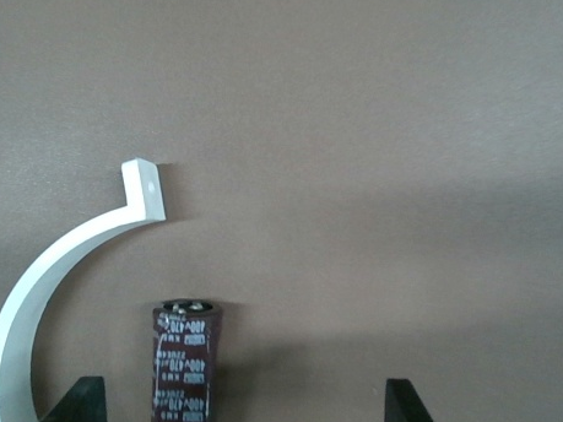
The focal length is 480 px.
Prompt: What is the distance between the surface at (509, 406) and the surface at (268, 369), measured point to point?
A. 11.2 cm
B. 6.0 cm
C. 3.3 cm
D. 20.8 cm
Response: A.

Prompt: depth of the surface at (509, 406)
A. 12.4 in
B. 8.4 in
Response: B.

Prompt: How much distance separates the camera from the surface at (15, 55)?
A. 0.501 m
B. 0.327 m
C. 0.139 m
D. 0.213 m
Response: D.

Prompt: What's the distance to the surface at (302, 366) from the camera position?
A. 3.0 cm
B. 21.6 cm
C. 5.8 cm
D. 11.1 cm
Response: B.

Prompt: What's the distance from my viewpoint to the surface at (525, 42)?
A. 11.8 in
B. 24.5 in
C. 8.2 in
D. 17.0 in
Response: C.

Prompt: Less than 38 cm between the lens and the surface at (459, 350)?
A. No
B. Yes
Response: B.

